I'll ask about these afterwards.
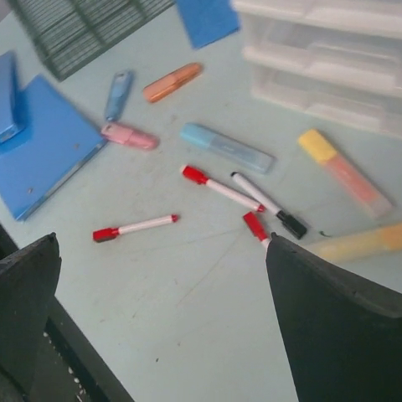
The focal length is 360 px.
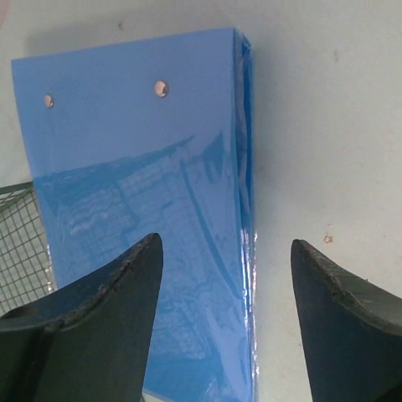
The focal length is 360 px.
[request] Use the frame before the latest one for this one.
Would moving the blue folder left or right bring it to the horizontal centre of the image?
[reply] right
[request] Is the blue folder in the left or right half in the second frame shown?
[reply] left
